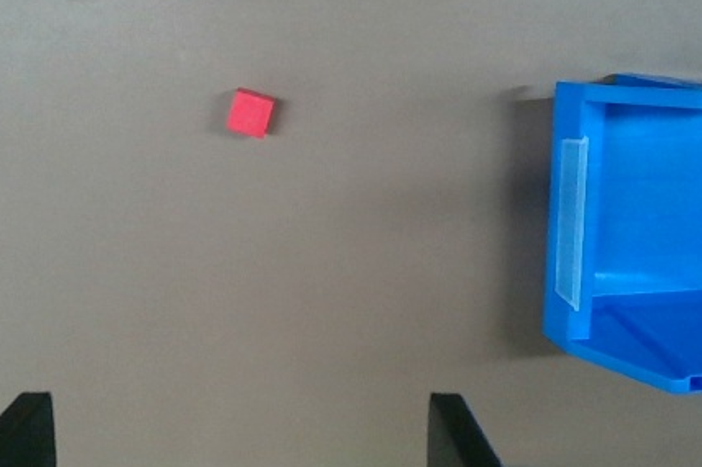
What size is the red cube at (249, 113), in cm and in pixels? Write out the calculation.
Actual span: about 4.0 cm
Edge pixels: (244, 134), (256, 92)
Span in pixels = sqrt((256 - 244)^2 + (134 - 92)^2) = 44 px
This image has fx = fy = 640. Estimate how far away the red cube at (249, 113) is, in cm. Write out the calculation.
Distance from the camera = focal length * actual span / span in pixels = 640 * 4.0 / 44 = 58.2 cm
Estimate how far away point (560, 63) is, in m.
0.573
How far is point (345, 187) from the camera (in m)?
0.603
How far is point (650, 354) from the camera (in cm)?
53.4
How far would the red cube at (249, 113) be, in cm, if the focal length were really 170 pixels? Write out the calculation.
Distance from the camera = focal length * actual span / span in pixels = 170 * 4.0 / 44 = 15.5 cm
